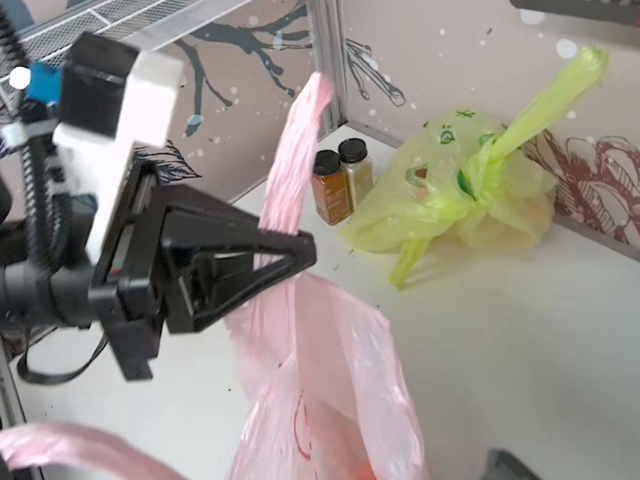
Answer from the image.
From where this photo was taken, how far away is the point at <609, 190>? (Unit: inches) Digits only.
27.2
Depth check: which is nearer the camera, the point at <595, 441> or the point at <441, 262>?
point at <595, 441>
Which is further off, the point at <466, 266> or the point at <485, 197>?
point at <466, 266>
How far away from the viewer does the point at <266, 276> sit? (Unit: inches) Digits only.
9.8
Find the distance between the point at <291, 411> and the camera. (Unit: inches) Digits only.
11.3
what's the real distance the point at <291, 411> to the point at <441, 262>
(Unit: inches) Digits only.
17.7
